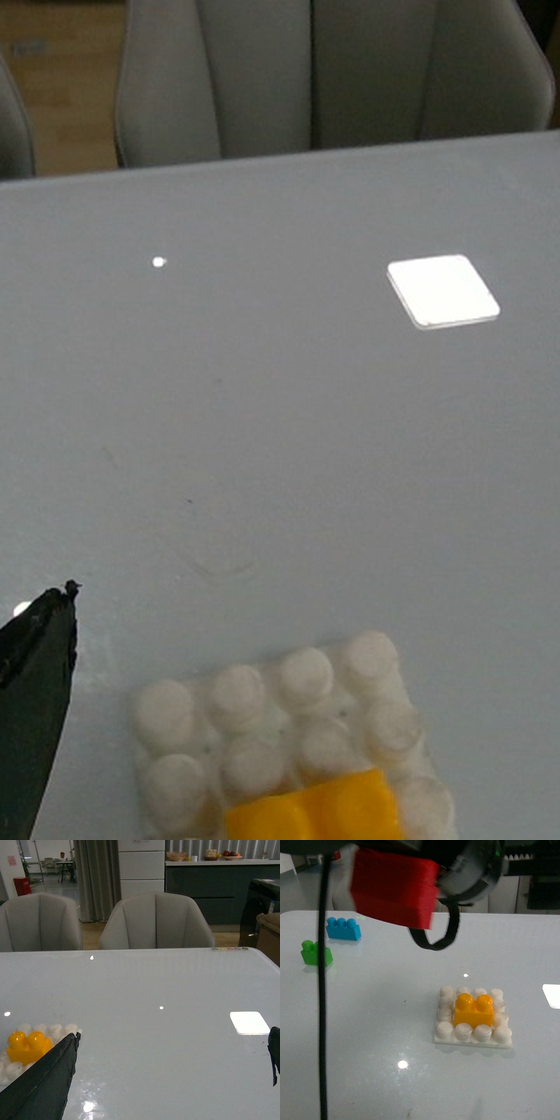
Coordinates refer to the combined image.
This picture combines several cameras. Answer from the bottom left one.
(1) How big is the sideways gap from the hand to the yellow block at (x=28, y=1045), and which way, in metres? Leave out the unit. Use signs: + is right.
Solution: -0.198
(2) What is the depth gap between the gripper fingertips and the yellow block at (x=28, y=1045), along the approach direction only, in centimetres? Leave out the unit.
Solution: 19.8
